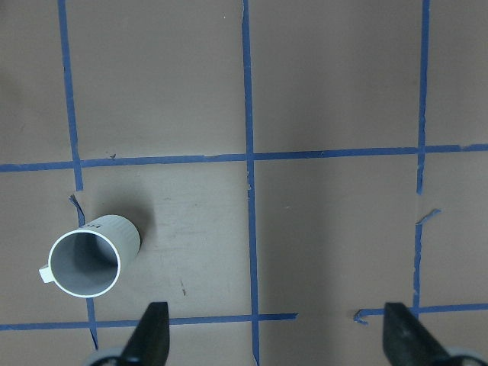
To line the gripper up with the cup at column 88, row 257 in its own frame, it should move 23 cm to the left and 8 cm down.
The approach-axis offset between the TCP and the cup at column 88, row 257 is 31 cm.
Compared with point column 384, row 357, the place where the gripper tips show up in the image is higher.
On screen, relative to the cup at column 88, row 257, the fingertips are lower.
